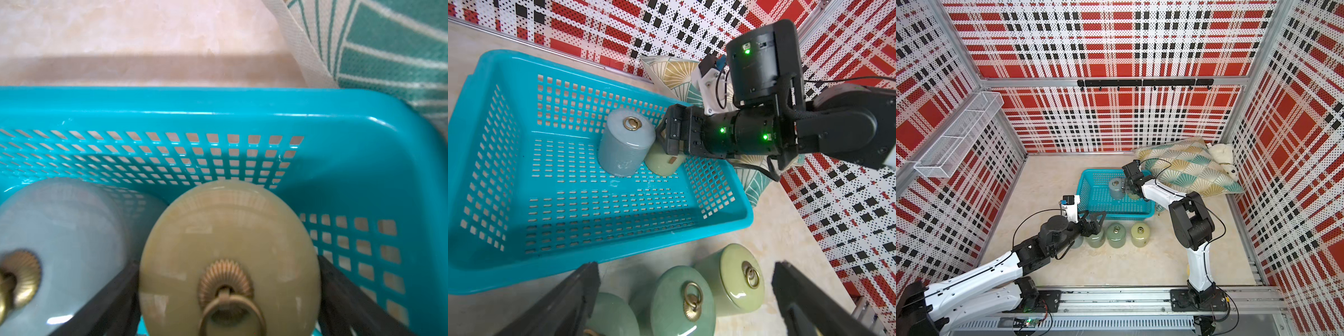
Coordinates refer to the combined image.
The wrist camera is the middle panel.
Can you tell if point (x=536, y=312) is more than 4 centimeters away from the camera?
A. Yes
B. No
A. Yes
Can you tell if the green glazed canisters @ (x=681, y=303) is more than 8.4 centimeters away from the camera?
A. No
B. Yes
B. Yes
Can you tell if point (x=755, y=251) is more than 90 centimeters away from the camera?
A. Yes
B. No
B. No
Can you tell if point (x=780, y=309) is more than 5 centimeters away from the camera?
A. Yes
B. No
A. Yes
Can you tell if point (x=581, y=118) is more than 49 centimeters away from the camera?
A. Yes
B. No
B. No
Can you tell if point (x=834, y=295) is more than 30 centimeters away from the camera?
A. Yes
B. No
A. Yes
